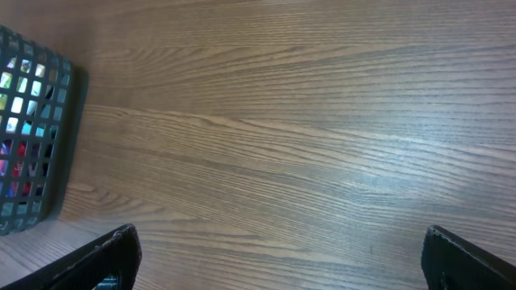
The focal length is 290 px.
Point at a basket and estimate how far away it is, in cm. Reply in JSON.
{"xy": [40, 86], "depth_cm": 53.1}
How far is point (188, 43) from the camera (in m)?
0.532
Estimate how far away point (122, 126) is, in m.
0.563
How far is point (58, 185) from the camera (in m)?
0.587
